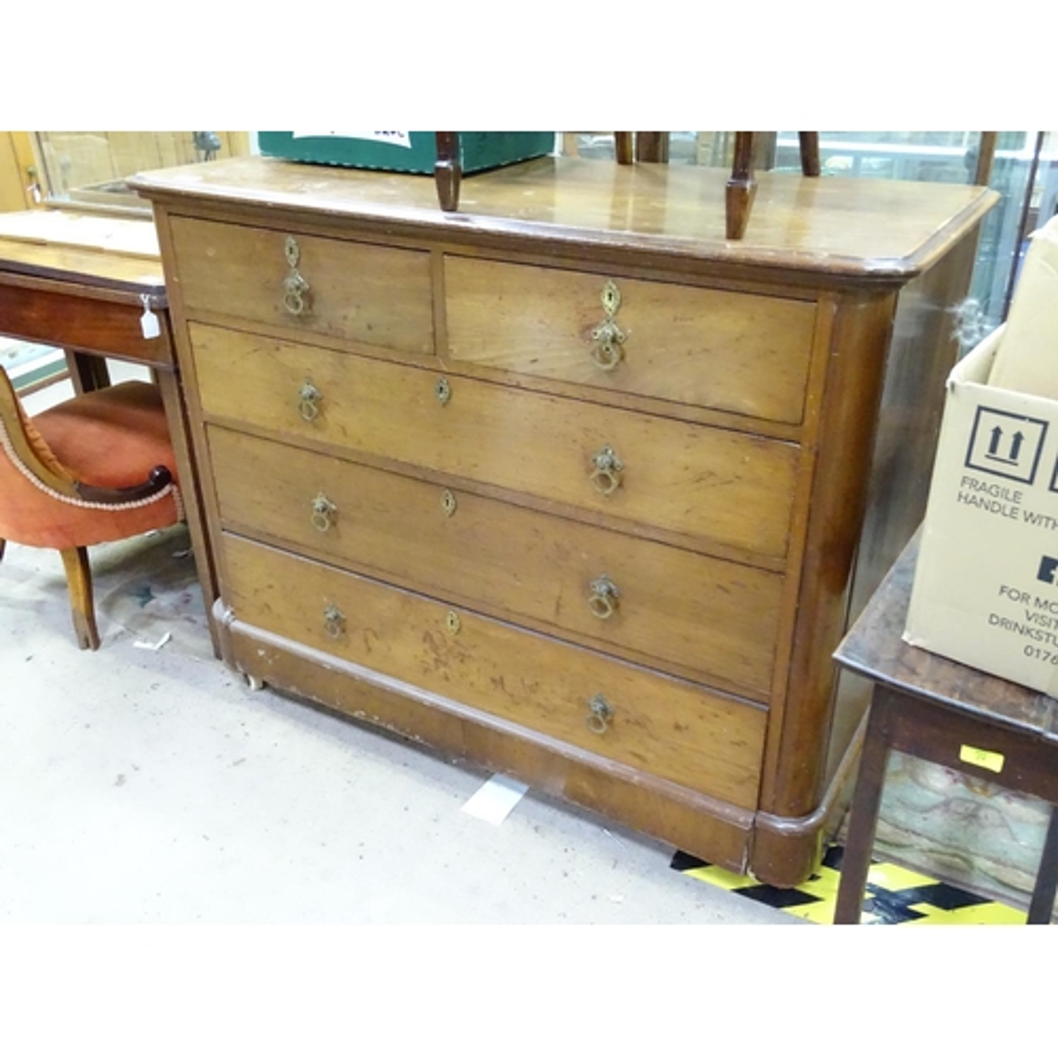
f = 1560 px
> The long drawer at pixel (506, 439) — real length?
3.1 ft
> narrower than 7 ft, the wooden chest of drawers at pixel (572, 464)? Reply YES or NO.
YES
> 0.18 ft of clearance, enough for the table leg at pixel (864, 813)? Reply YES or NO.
YES
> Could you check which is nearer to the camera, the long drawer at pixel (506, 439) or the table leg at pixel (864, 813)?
the table leg
